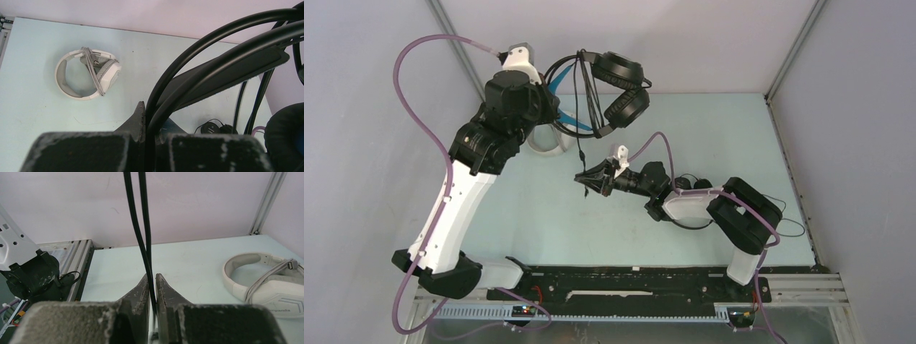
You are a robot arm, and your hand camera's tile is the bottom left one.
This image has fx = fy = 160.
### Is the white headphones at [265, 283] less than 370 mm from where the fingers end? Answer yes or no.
yes

